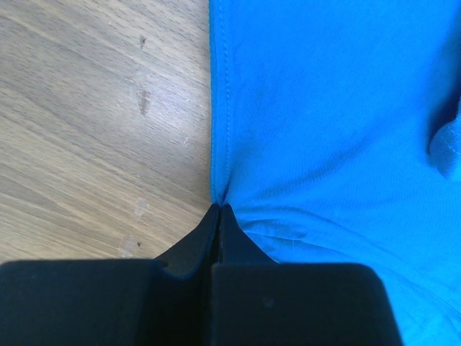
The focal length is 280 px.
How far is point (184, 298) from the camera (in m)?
0.049
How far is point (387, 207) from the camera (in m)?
0.149
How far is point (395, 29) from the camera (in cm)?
11.1
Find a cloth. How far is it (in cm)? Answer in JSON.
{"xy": [335, 91], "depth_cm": 12.3}
